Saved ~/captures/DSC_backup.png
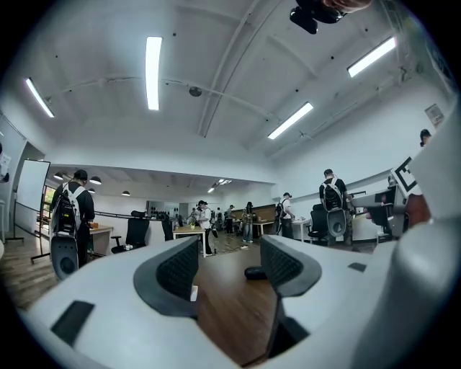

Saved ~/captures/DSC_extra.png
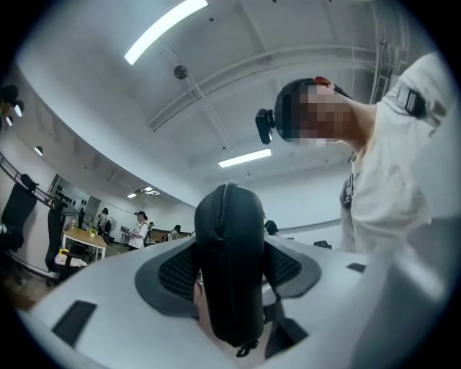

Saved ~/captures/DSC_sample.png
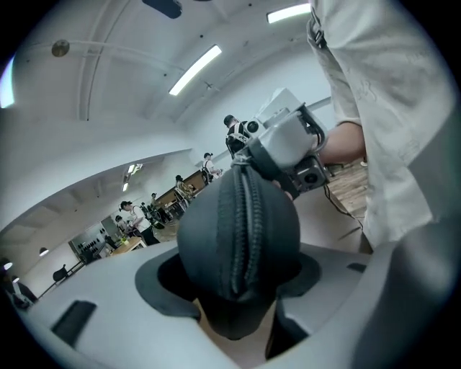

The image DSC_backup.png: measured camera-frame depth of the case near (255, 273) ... 1.4 feet
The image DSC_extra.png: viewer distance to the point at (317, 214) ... 7.9 feet
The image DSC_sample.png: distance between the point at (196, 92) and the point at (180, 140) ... 4.9 feet
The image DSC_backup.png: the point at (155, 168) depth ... 7.7 feet
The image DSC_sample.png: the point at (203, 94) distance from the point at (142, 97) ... 5.1 feet
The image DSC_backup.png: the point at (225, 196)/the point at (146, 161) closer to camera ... the point at (146, 161)
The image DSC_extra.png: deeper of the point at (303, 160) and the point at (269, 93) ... the point at (303, 160)
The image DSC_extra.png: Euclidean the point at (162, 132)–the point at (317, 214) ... 15.0 feet
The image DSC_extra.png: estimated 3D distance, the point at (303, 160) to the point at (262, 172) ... 4.5 feet
